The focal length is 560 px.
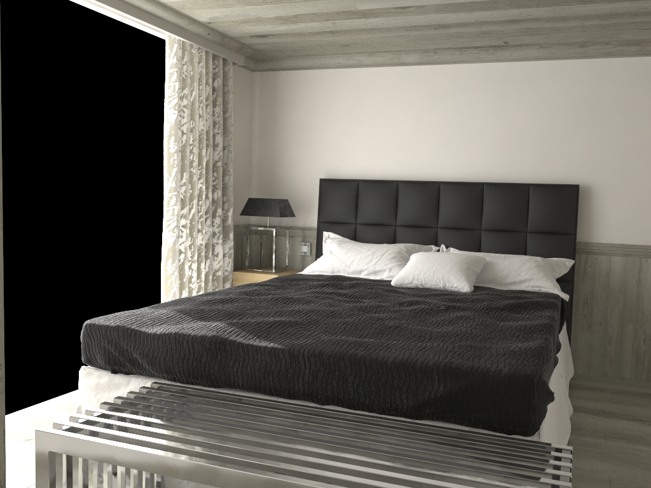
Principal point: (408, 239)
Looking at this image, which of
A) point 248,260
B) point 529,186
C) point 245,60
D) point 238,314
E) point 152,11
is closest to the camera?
point 238,314

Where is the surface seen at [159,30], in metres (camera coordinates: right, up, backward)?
(-1.87, 1.57, -4.16)

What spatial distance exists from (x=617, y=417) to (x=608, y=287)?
1.25m

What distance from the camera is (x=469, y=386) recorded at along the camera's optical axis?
7.05ft

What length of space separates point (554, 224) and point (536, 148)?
70 cm

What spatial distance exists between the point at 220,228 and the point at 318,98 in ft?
5.20

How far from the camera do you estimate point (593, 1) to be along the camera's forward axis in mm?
3670

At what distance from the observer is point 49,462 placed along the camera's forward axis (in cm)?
197

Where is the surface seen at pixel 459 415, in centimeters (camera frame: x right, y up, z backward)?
(20, -69, -217)

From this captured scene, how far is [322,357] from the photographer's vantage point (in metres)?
2.34

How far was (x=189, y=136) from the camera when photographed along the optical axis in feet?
15.1

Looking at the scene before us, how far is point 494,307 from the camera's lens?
339 centimetres

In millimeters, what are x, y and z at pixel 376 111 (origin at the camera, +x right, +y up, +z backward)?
(-304, 1219, -5274)

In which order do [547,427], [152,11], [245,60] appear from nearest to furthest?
[547,427]
[152,11]
[245,60]

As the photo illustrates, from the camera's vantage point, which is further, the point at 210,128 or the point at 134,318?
the point at 210,128

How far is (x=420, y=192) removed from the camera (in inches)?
199

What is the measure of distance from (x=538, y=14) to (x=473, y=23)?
50cm

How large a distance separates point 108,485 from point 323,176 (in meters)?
3.62

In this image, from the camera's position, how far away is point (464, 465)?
1826mm

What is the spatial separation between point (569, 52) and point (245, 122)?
3.15 metres

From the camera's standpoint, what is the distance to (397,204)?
515cm

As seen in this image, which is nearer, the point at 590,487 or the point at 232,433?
the point at 232,433

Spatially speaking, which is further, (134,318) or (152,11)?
(152,11)
